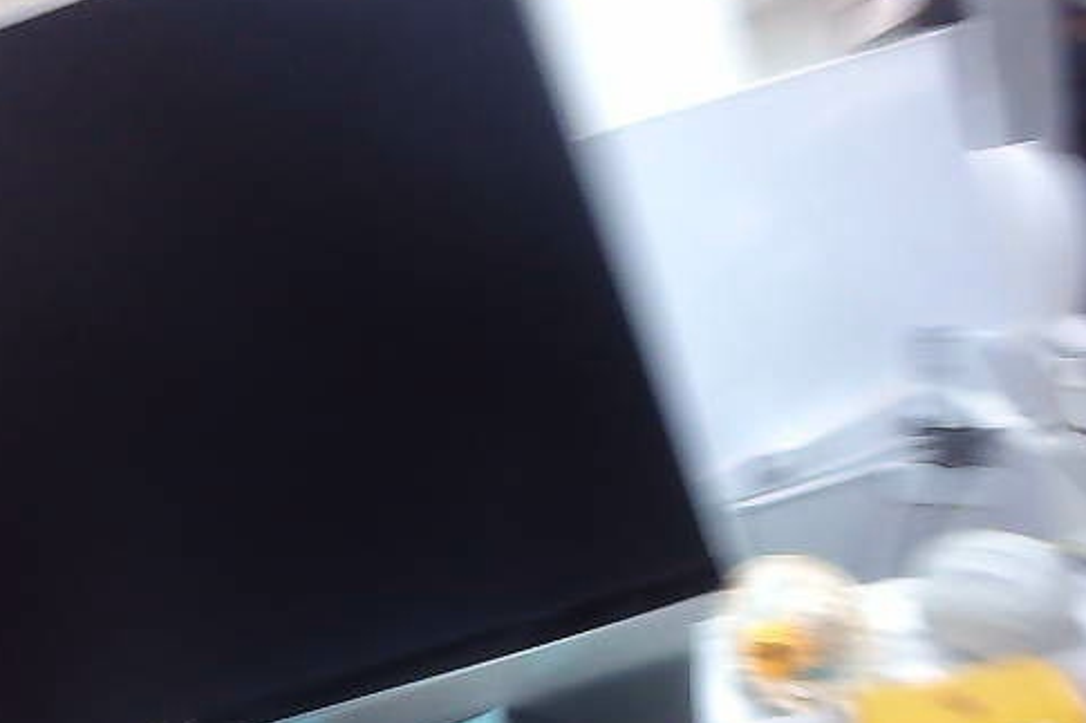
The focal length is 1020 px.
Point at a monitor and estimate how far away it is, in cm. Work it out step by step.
Pixel: (231, 365)
Edges: (47, 15), (266, 721)
Size in pixels = √((266 - 47)² + (721 - 15)²) = 739 px
Actual size ≈ 29.9 cm
Distance = focal length · actual size / size in pixels = 1020 · 29.9 / 739 = 41.3 cm
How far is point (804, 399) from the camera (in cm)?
67.8
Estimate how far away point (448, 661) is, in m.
0.449
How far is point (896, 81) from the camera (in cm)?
63.1
